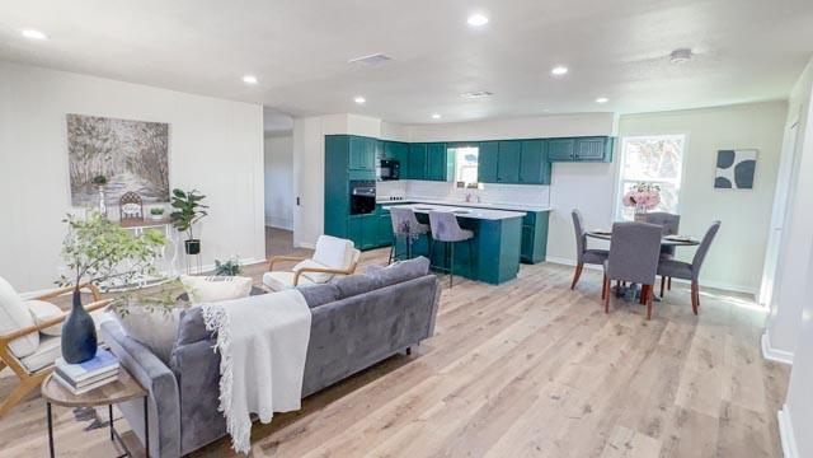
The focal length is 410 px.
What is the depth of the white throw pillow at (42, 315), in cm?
273.6
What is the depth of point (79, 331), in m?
1.86
